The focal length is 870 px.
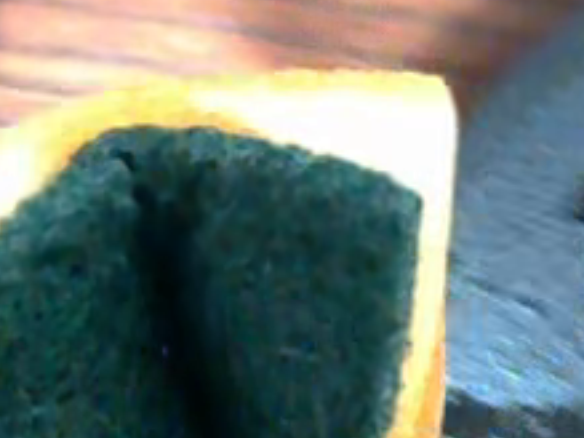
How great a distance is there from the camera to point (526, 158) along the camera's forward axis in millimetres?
232

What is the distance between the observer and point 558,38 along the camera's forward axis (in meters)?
0.228

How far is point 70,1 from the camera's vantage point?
0.745 ft

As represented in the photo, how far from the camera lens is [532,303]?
0.786 feet

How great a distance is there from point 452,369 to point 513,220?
0.146 feet

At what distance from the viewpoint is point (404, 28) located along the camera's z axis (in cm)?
22.9

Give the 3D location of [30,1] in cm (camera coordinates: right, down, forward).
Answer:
(-6.8, -5.6, 22.7)

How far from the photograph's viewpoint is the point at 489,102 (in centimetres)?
22.9

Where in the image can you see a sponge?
(177, 364)

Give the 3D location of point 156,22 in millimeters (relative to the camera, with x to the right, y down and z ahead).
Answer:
(-35, -50, 228)

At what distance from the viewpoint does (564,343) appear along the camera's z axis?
24.2 centimetres

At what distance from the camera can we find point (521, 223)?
0.235 m
